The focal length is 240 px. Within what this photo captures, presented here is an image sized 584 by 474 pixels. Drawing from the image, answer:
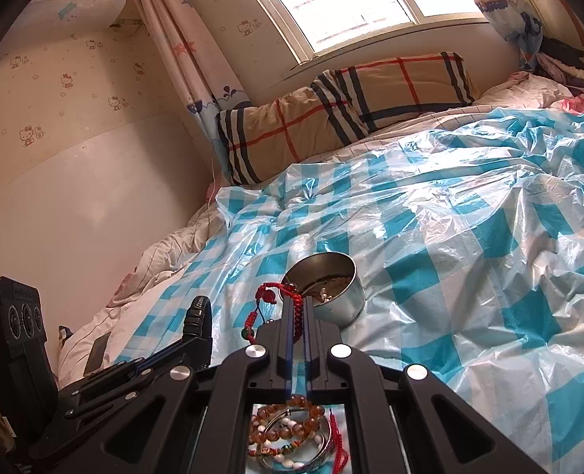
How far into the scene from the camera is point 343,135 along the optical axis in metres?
0.888

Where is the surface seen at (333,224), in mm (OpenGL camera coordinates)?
(75, 22, -428)

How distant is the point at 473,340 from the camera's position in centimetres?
15.1

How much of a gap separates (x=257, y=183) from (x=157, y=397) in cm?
107.0

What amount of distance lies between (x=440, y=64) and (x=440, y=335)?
3.547ft

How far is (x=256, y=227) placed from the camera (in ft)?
2.168

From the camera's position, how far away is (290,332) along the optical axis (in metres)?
0.090

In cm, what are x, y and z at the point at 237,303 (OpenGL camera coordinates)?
(-8.8, -10.6, -37.0)

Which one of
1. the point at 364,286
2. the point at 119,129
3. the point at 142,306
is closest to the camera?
the point at 364,286

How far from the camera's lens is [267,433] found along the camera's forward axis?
0.160 meters

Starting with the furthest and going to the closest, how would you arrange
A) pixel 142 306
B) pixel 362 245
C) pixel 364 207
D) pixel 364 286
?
pixel 142 306 → pixel 364 207 → pixel 362 245 → pixel 364 286

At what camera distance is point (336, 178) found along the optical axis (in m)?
0.694

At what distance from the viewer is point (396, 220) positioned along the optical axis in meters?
0.342

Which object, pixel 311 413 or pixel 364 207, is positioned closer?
pixel 311 413

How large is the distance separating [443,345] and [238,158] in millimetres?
1060

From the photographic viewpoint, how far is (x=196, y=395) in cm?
6.1

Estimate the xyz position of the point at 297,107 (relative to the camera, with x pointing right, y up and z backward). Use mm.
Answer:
(19, 547, -916)

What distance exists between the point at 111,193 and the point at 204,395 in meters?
1.061

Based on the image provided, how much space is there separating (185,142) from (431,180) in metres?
1.322

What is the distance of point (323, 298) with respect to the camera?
296 millimetres

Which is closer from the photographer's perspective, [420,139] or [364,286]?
[364,286]

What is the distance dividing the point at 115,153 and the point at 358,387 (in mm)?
1205

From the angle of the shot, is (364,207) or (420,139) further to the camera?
(420,139)
